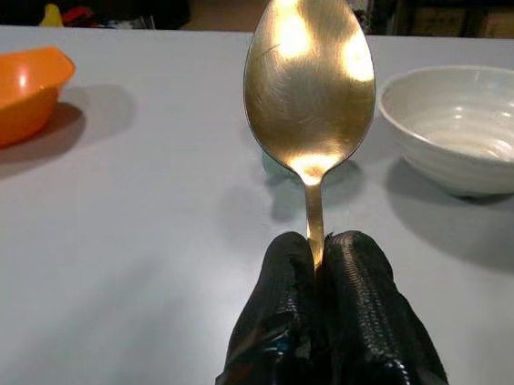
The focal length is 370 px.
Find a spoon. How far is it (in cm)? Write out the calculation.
Pixel: (310, 86)
Edge pixels: (256, 138), (362, 138)
Size in the image = 362 - 256 = 106 px
Physical size ~ 3.5 cm
Depth = focal length * physical size / size in the image = 370 * 3.5 / 106 = 12.2 cm
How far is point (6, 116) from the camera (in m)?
0.34
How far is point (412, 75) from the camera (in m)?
0.31
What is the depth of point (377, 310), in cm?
6.6
